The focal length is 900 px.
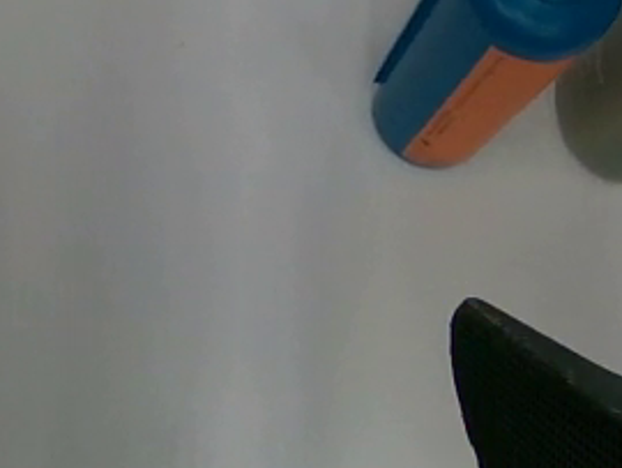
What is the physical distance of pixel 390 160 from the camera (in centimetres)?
42.9

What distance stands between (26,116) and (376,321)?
184 millimetres

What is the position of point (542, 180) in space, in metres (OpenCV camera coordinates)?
(0.107, -0.025, 0.440)

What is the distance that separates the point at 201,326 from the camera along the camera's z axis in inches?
15.50

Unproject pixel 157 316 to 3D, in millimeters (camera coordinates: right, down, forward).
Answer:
(-67, 36, 391)

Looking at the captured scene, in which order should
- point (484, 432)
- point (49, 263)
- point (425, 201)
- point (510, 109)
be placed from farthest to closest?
point (425, 201) → point (49, 263) → point (510, 109) → point (484, 432)

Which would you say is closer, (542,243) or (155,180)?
(155,180)

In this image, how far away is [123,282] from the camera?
39.2 centimetres

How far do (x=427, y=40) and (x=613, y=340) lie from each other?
170mm

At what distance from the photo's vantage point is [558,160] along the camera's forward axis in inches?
17.51

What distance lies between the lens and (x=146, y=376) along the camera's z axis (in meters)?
0.384

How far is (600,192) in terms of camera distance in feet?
1.458

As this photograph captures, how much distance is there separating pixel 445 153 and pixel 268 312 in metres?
0.105

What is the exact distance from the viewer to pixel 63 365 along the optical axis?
37.9 cm

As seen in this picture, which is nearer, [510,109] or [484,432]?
[484,432]

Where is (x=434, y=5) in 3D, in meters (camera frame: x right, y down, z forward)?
(0.045, -0.084, 0.340)

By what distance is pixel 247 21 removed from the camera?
1.421 feet

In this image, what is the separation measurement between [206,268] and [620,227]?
0.194 meters

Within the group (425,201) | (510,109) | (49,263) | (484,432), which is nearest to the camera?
(484,432)

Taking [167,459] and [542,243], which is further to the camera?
[542,243]

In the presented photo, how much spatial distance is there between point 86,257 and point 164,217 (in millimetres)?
39

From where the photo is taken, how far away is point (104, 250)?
0.394m

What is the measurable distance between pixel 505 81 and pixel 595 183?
13.3 cm
